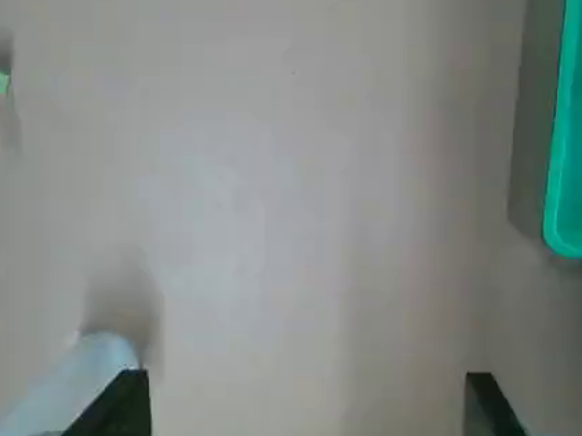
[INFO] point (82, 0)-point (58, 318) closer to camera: point (82, 0)
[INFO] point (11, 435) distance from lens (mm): 436
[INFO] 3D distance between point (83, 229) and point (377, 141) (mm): 339
